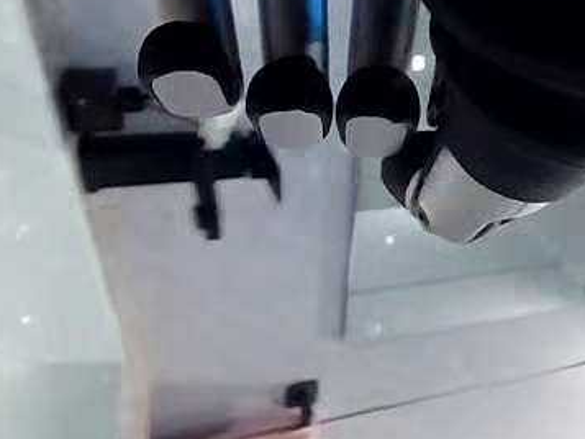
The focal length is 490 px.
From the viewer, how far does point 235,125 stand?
46.5 centimetres

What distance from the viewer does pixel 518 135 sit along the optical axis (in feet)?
0.210

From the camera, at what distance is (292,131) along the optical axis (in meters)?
0.119

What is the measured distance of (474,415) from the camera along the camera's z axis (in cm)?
102.4

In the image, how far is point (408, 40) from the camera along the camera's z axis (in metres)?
0.105

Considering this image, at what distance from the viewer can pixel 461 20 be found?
0.188 feet

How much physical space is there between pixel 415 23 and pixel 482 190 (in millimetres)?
42

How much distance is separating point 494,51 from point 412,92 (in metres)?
0.050

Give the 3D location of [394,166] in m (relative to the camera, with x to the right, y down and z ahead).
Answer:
(0.025, -0.013, 0.121)

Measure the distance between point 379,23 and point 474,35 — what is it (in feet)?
0.158

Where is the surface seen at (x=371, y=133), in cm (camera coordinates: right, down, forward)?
(1.8, -2.0, 11.0)

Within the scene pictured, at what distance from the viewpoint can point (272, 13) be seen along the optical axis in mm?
109

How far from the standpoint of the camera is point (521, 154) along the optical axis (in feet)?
0.222

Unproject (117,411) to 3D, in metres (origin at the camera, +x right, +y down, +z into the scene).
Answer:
(-0.166, 0.184, 0.503)

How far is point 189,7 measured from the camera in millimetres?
99
